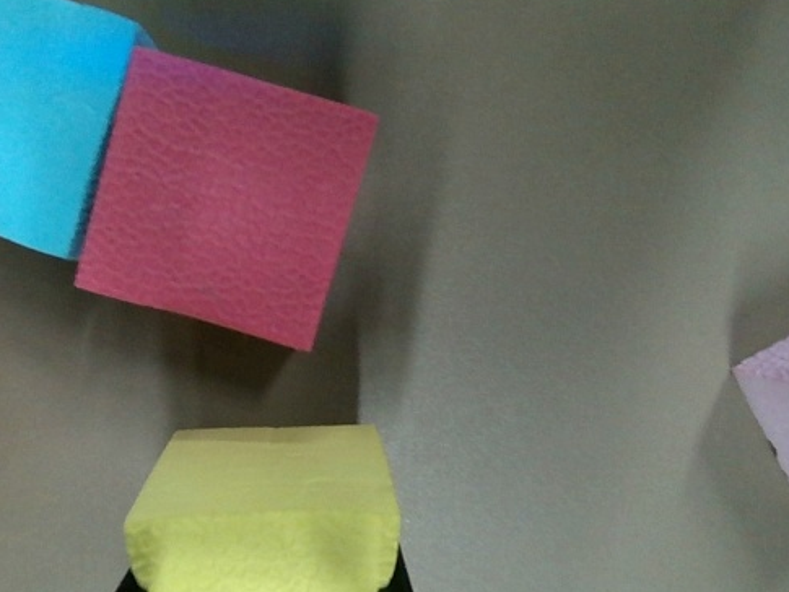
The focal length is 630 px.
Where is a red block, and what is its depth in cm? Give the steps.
Location: (225, 194)
Edges: (103, 165), (346, 234)
Span in pixels = √((346 - 103)² + (234 - 165)²) = 253 px
Physical span ≈ 6.0 cm
Depth = focal length · physical span / span in pixels = 630 · 6.0 / 253 = 14.9 cm
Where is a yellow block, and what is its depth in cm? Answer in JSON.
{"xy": [261, 583], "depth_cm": 12.7}
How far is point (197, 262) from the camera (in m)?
0.15
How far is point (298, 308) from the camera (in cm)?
15.4
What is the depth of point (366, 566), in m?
0.13
